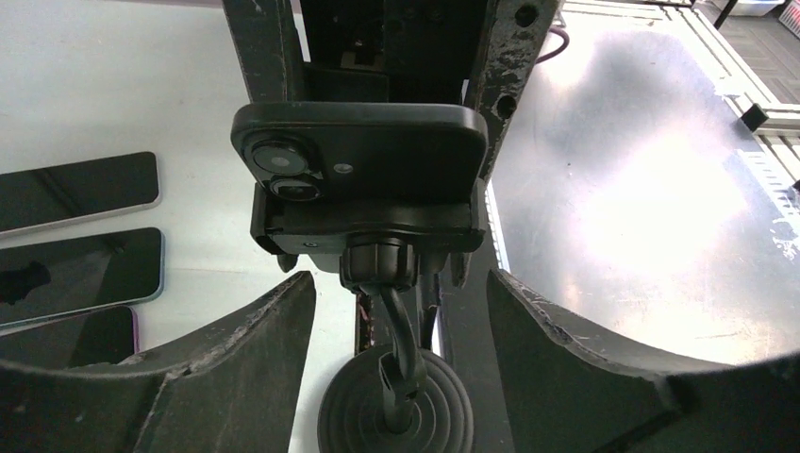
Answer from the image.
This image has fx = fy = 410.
Question: The black phone at column 90, row 339 within 70 cm of the fingers' ends? Reply YES or NO.
Answer: YES

